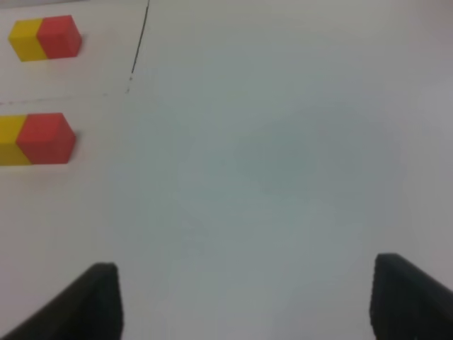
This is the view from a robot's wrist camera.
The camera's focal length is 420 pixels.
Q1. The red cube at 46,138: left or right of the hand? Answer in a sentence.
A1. From the hand's current position, the red cube at 46,138 is to the left.

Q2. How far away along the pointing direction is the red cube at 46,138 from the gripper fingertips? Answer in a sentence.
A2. Along where the gripper points, the separation between its tips and the red cube at 46,138 is 33cm.

